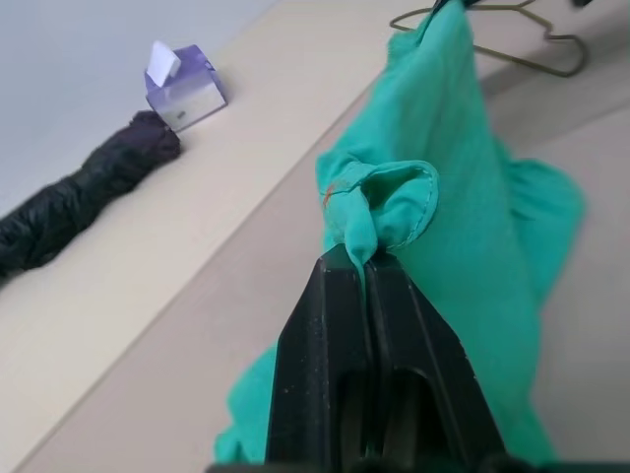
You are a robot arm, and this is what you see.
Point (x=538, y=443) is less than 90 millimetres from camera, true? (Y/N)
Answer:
N
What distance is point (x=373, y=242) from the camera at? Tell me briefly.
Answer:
84 millimetres, roughly.
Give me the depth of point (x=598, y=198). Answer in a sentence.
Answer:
Its depth is about 244 millimetres.
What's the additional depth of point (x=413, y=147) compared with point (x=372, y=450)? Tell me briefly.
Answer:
Approximately 86 millimetres.
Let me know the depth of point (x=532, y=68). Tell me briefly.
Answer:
About 348 millimetres from the camera.
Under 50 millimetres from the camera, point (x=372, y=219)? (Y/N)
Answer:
N
